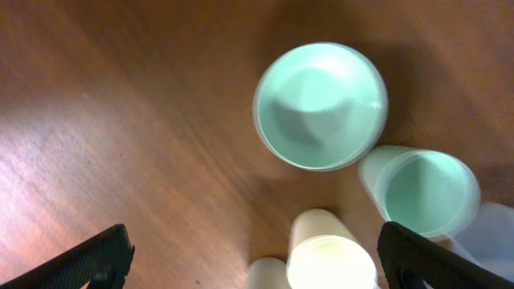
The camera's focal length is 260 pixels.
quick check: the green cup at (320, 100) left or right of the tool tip right
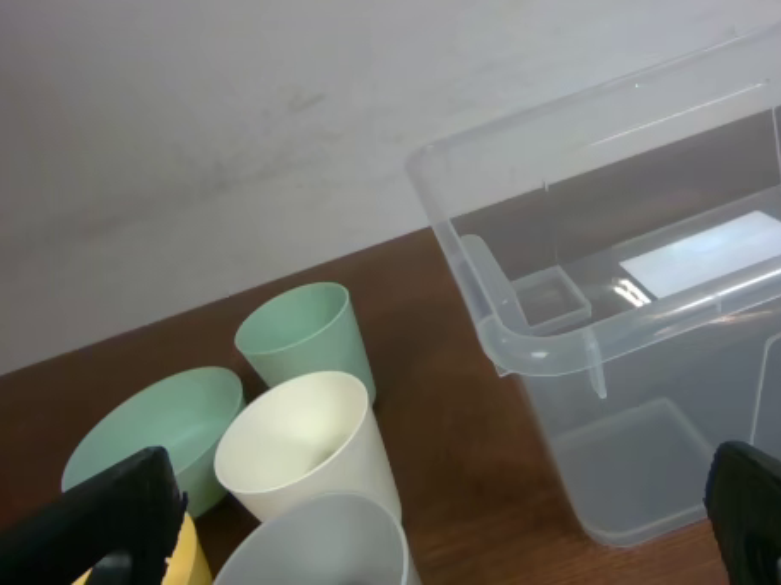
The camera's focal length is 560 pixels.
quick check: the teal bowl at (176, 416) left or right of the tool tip left
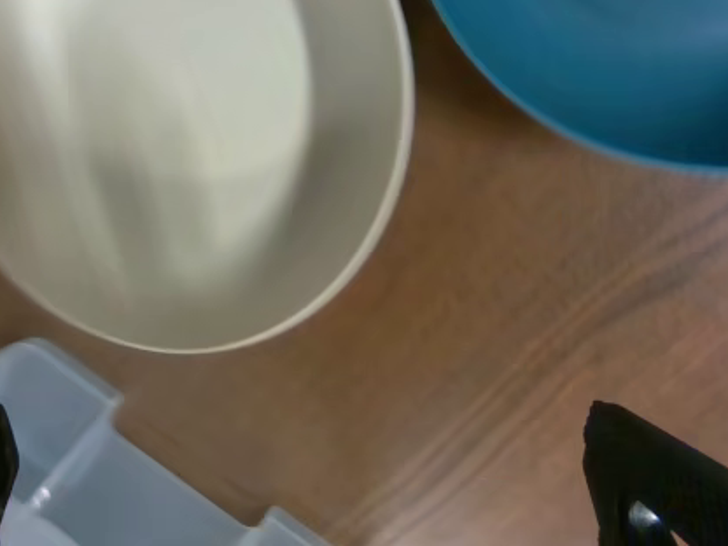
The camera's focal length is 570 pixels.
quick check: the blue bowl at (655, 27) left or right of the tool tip right
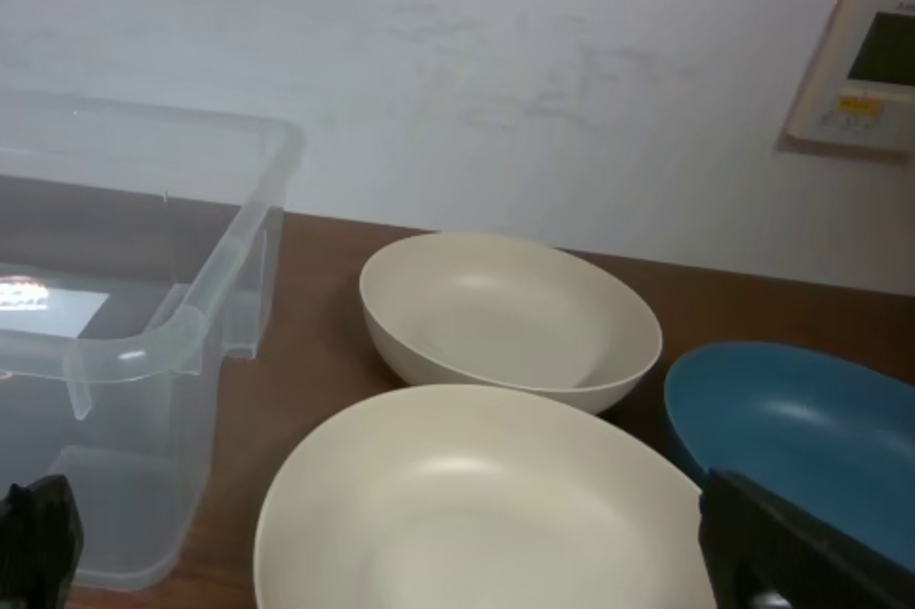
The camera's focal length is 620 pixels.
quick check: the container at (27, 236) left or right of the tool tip left
